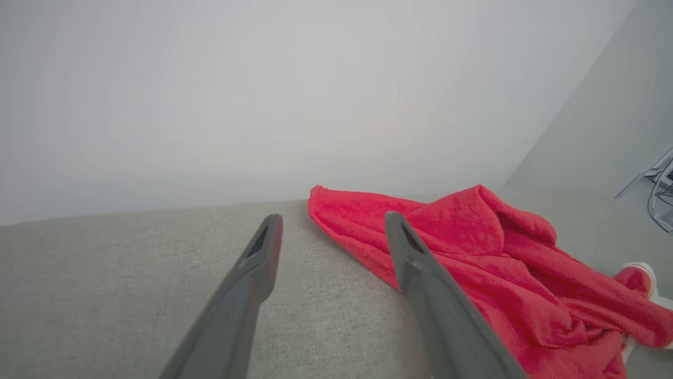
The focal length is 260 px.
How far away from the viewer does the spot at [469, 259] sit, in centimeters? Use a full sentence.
The estimated depth of the spot at [469, 259] from the camera is 30.5 cm.

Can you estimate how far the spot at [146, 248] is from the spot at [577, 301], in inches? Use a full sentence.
The 3D distance between the spot at [577, 301] and the spot at [146, 248] comes to 17.8 in.

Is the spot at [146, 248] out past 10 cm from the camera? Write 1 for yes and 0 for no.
1

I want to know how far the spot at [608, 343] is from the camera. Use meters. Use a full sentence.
In camera coordinates, the spot at [608, 343] has a depth of 0.230 m.

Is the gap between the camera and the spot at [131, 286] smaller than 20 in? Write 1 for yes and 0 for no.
1

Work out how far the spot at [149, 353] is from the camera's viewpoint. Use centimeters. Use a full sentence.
From the lens, the spot at [149, 353] is about 17.9 cm away.

